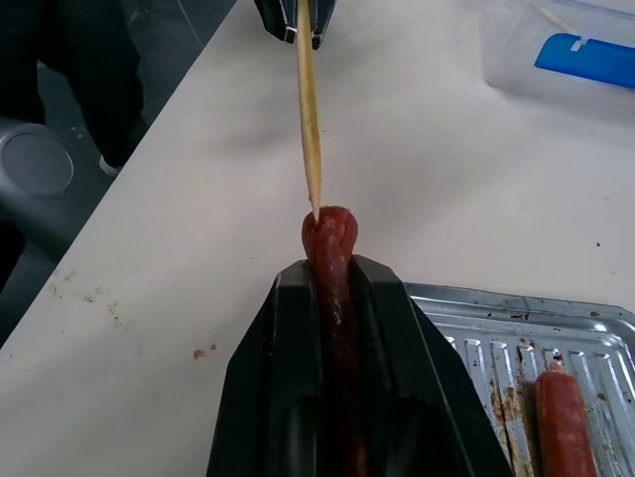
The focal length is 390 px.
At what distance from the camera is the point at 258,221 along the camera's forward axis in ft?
0.630

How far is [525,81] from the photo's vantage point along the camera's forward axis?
0.270m

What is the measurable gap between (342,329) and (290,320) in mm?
15

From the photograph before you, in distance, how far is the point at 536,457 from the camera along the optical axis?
15.0 centimetres

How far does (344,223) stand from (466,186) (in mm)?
157

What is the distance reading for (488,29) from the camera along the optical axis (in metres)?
0.323

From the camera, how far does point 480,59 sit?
297mm

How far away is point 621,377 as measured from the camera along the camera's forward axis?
17.3 centimetres

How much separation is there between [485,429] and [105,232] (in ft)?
0.569

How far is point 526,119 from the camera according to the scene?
0.268m

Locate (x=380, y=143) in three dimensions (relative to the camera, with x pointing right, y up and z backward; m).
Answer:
(0.041, 0.056, -0.234)

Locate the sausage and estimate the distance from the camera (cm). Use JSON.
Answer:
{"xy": [331, 259], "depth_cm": 8.8}

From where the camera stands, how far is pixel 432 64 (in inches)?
11.26

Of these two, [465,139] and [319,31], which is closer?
[319,31]

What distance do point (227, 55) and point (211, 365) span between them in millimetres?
204

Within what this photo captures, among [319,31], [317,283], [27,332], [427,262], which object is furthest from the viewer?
[427,262]

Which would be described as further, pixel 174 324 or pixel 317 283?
pixel 174 324

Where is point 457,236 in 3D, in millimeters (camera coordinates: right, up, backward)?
(76, 1, -204)
